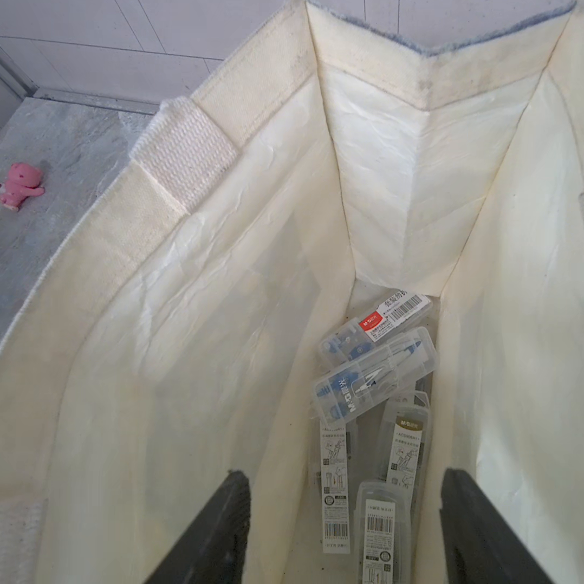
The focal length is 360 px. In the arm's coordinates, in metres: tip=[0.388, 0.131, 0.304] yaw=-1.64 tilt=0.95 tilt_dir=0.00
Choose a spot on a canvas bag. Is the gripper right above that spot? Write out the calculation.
Canvas bag: pixel (473, 174)
Going straight down, the gripper lands at: (378, 484)
Error right in the image ≈ 0.073 m
Error up in the image ≈ 0.167 m
Image right, in the arm's axes = (cos(yaw), sin(yaw)) = (cos(-1.64), sin(-1.64)) = (-0.069, -0.998)
Image up, in the arm's axes = (-sin(yaw), cos(yaw)) = (0.998, -0.069)
Move = error right × image right + error up × image up = 0.073 × (-0.069, -0.998) + 0.167 × (0.998, -0.069) = (0.162, -0.084) m
Goal = tip + move = (0.388, 0.131) + (0.162, -0.084) = (0.550, 0.047) m
Length of the move = √(0.162² + (-0.084)²) = 0.182 m
Lined up (within 0.02 m)? 0.182 ≥ 0.02, so no
